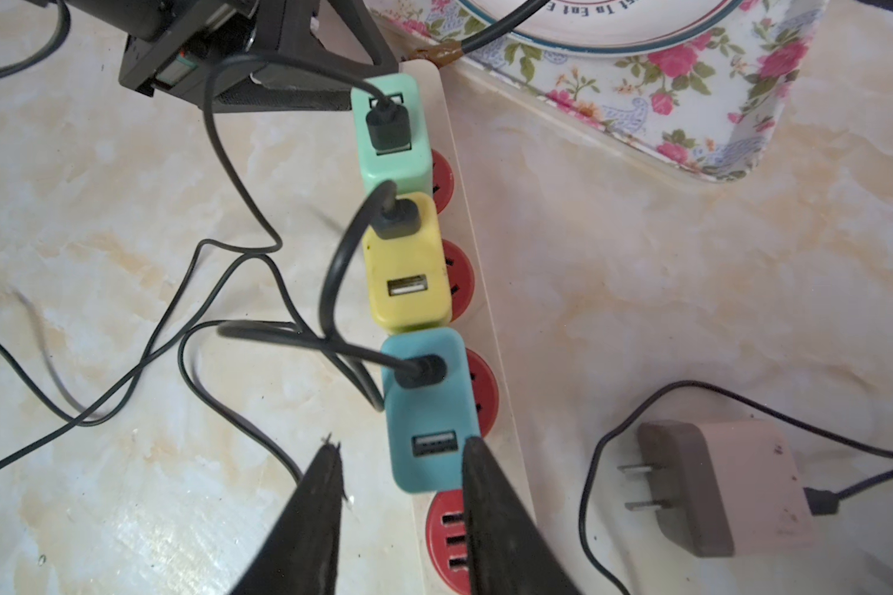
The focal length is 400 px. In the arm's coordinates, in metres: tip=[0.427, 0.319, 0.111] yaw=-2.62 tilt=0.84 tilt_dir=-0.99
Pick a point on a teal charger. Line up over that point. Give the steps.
Teal charger: at (424, 408)
Where the gripper would land: (407, 458)
Gap right in the picture ≈ 0.005 m
Gap up in the picture ≈ 0.012 m
Picture right, in the arm's axes = (cos(yaw), sin(yaw)) = (cos(-2.62), sin(-2.62)) = (-0.867, -0.498)
Picture up, in the arm's axes = (-sin(yaw), cos(yaw)) = (0.498, -0.867)
Move = gap right × picture right + gap up × picture up = 0.005 × (-0.867, -0.498) + 0.012 × (0.498, -0.867) = (0.002, -0.013) m
Goal = tip + move = (0.427, 0.319) + (0.002, -0.013) = (0.429, 0.306) m
Distance to move = √(0.002² + (-0.013)²) = 0.013 m
Lined up already (within 0.02 m)? 0.013 < 0.02, so yes
